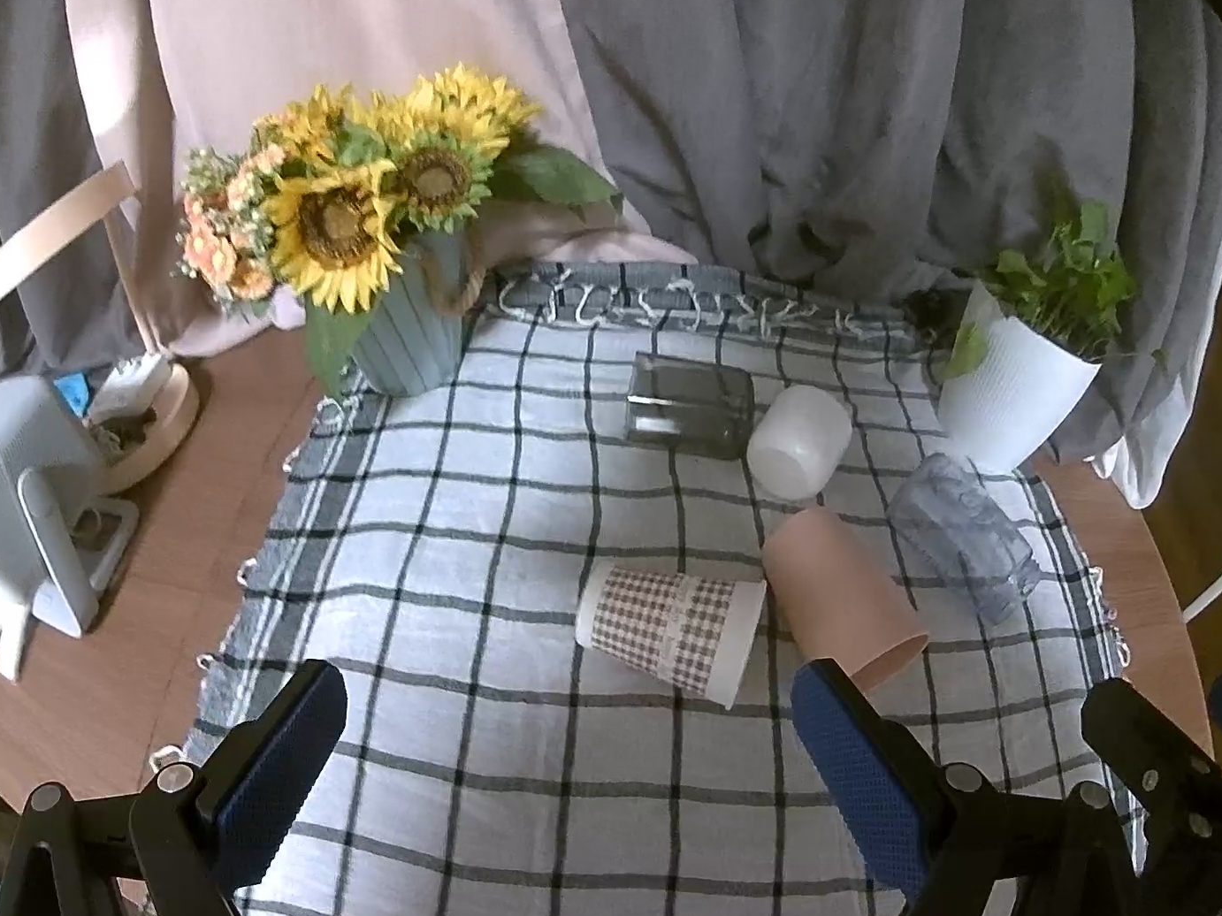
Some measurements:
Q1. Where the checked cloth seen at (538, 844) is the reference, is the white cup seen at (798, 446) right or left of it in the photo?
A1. right

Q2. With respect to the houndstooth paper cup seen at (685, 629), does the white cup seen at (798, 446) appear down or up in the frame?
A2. up

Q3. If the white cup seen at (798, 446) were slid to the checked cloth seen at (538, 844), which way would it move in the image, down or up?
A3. down

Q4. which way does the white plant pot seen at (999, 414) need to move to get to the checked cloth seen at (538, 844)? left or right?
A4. left

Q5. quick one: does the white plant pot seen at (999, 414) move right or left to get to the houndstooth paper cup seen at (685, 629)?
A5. left

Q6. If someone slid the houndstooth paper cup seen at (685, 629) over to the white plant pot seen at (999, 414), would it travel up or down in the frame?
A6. up

